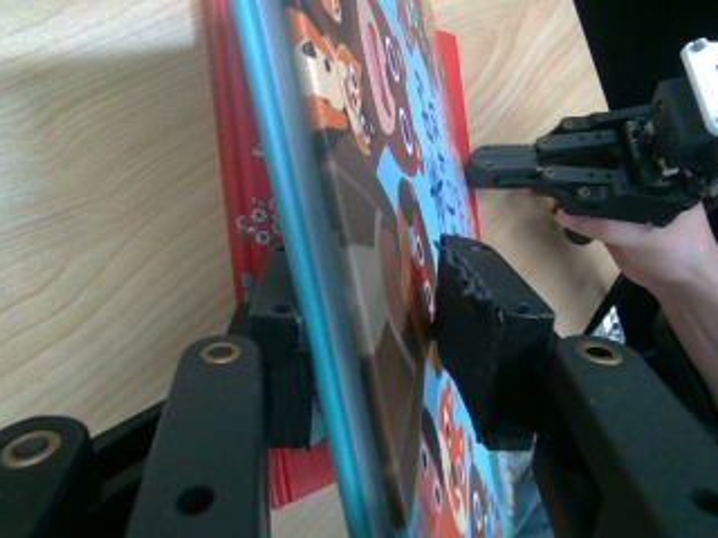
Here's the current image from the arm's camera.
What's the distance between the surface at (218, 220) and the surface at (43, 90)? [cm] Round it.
Around 8 centimetres.
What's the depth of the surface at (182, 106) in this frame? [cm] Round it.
Depth: 21 centimetres.
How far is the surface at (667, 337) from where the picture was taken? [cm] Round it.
Maybe 41 centimetres.
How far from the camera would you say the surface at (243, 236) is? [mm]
The surface at (243, 236) sits about 215 millimetres away.
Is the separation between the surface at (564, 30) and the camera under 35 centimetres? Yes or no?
No.
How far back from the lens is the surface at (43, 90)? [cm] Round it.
Maybe 17 centimetres.
